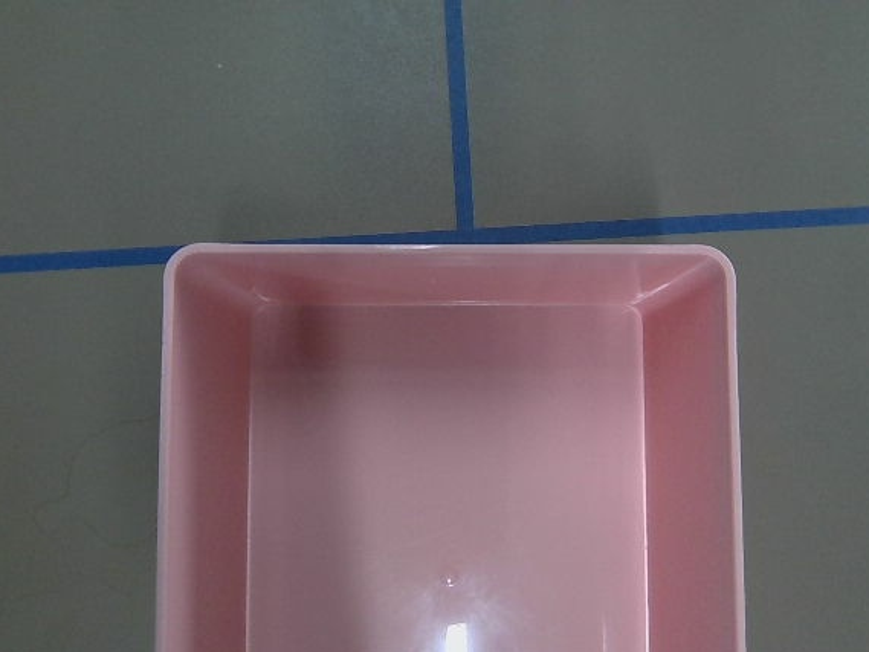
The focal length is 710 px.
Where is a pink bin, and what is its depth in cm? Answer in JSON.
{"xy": [452, 461], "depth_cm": 39.8}
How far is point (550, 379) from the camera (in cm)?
40.2
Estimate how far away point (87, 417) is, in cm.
39.9
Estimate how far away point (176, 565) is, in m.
0.302
